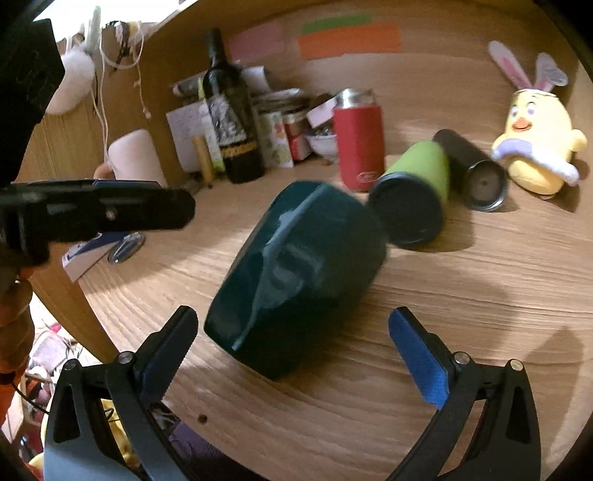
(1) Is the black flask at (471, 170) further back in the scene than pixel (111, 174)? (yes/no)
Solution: no
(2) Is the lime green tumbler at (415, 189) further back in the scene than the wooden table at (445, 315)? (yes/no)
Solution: yes
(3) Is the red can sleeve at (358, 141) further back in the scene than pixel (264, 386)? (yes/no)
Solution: yes
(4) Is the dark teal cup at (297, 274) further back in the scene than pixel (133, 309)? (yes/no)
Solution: no
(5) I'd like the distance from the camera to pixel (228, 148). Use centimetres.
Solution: 35.0 cm
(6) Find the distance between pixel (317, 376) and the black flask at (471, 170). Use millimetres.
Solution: 247 mm
